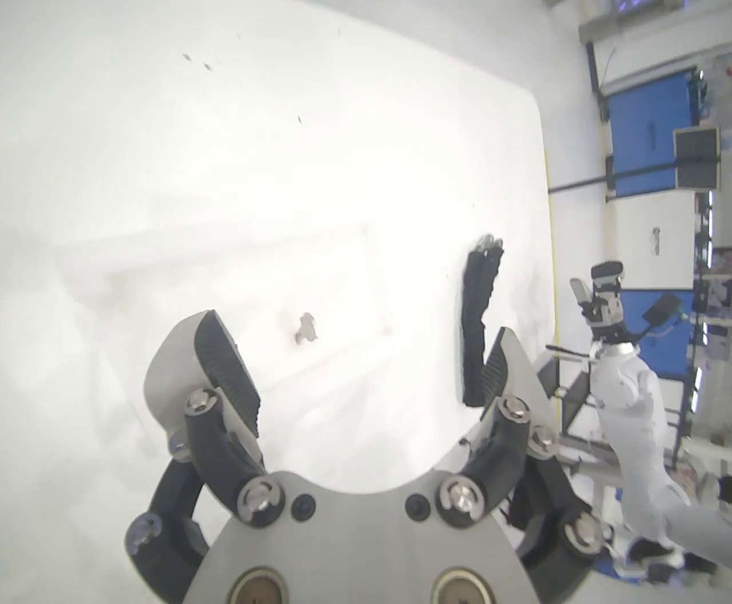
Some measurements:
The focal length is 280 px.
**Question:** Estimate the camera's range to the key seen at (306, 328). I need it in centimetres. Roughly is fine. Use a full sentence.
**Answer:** The z-distance from the camera to the key seen at (306, 328) is 25 cm.

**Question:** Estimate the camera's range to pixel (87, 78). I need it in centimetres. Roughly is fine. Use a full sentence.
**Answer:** The z-distance from the camera to pixel (87, 78) is 16 cm.

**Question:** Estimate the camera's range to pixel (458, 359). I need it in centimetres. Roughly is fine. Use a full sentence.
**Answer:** The z-distance from the camera to pixel (458, 359) is 45 cm.

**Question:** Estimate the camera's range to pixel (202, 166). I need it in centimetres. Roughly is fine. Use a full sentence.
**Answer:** The z-distance from the camera to pixel (202, 166) is 21 cm.

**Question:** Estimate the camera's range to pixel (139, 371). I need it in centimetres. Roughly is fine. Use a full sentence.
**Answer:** The z-distance from the camera to pixel (139, 371) is 19 cm.

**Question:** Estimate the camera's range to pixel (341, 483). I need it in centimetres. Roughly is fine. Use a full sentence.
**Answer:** The z-distance from the camera to pixel (341, 483) is 31 cm.

